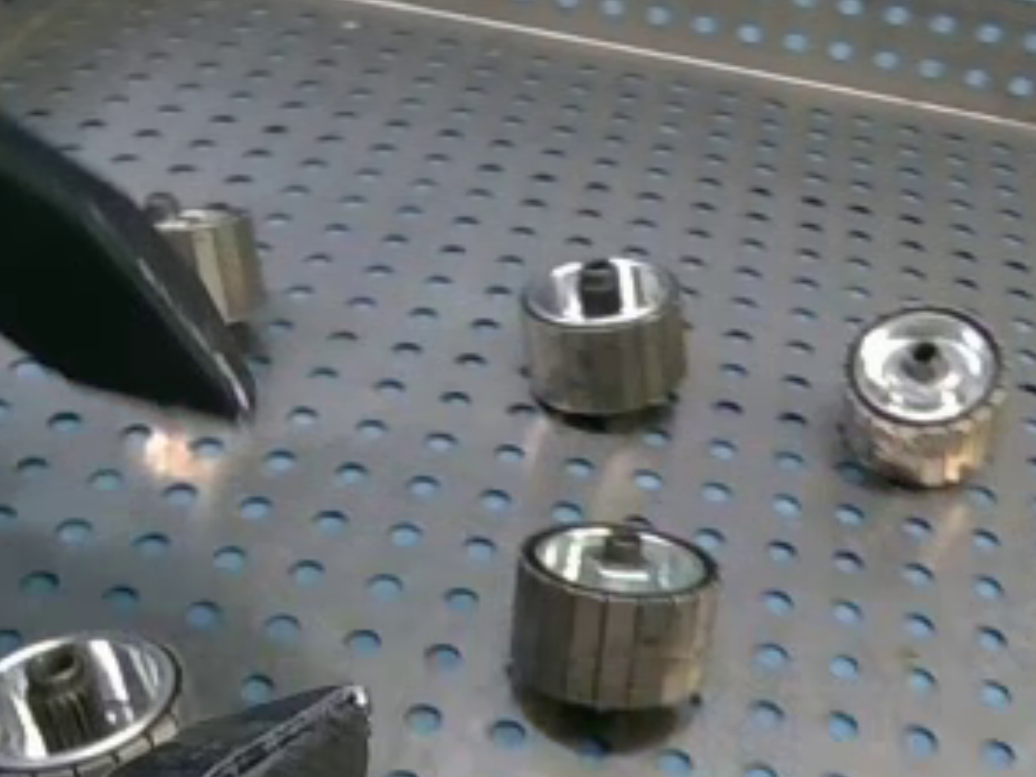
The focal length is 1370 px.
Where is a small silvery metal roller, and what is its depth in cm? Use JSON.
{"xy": [607, 355], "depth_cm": 28.8}
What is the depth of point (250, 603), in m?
0.250
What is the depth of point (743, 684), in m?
0.253
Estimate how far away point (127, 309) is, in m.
0.183
